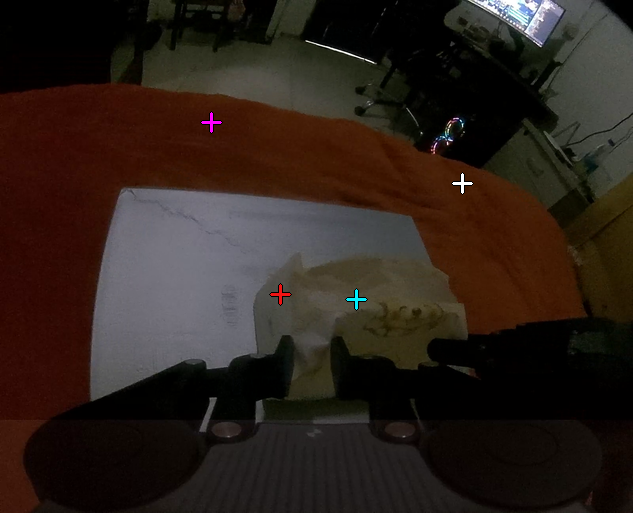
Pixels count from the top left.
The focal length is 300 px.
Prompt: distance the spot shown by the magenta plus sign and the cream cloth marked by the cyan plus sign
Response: In the real scene, the spot shown by the magenta plus sign and the cream cloth marked by the cyan plus sign are separated by 362 mm, point to point.

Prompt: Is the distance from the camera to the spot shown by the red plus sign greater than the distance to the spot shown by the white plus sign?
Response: nope

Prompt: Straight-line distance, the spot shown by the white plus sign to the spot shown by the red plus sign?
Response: The 3D distance between the spot shown by the white plus sign and the spot shown by the red plus sign comes to 525 mm.

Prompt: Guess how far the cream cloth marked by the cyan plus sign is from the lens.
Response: The camera is separated from the cream cloth marked by the cyan plus sign by 153 mm.

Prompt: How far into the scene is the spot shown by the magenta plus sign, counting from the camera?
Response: In this image, the depth of the spot shown by the magenta plus sign is roughly 373 mm.

